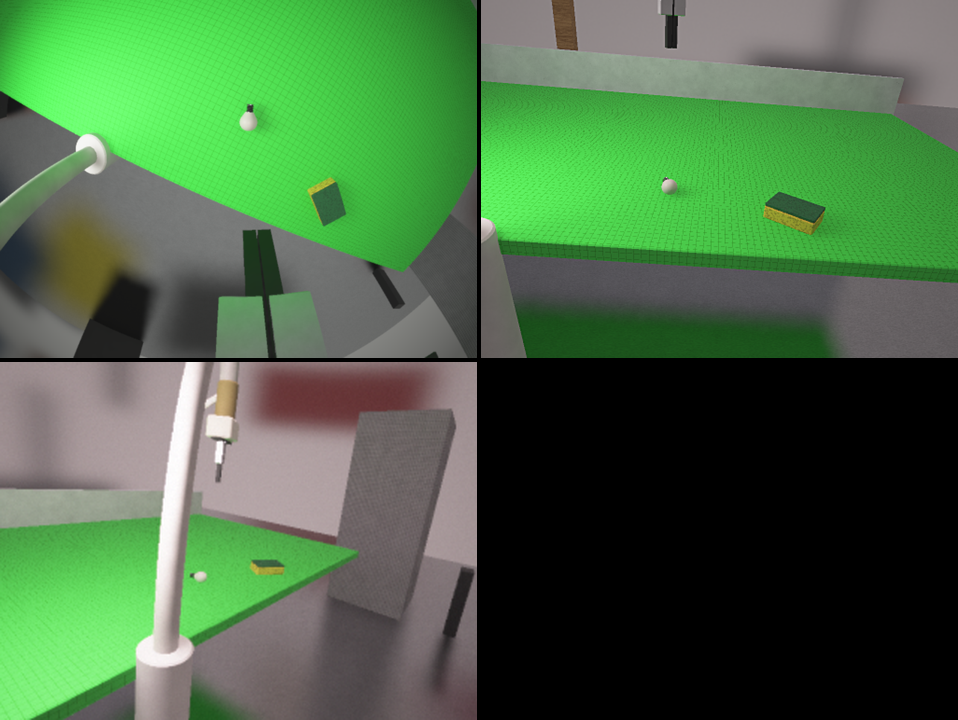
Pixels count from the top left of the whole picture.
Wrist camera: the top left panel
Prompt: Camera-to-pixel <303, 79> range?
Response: 32.7 centimetres.

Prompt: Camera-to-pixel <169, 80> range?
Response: 32.2 centimetres.

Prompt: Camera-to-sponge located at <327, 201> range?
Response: 39.6 centimetres.

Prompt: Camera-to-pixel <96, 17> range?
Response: 25.0 centimetres.

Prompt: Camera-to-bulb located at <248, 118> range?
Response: 32.8 centimetres.

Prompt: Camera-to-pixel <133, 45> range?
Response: 28.8 centimetres.

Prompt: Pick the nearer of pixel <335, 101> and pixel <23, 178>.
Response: Pixel <335, 101>.

